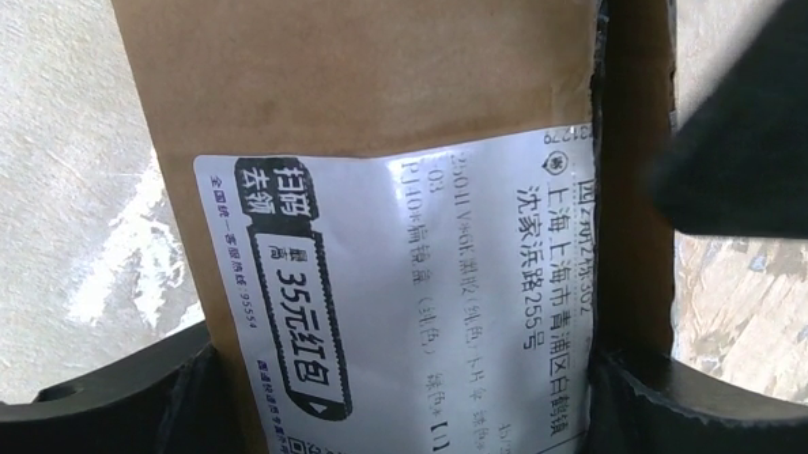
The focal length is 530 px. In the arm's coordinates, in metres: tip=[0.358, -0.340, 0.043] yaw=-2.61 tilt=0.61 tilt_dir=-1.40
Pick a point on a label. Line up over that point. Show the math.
Label: pixel (410, 291)
Spot straight below the gripper: (414, 287)
Offset right in the image ≈ -0.015 m
Offset up in the image ≈ 0.032 m
Image right, in the arm's axes = (cos(yaw), sin(yaw)) = (cos(-2.61), sin(-2.61)) = (-0.862, -0.507)
Image up, in the arm's axes = (-sin(yaw), cos(yaw)) = (0.507, -0.862)
Move = offset right × image right + offset up × image up = -0.015 × (-0.862, -0.507) + 0.032 × (0.507, -0.862) = (0.029, -0.020) m
New position = tip + move = (0.358, -0.340) + (0.029, -0.020) = (0.387, -0.360) m
Distance to move = √(0.029² + (-0.020)²) = 0.035 m
Lined up before the move (within 0.02 m)? 0.035 ≥ 0.02, so no
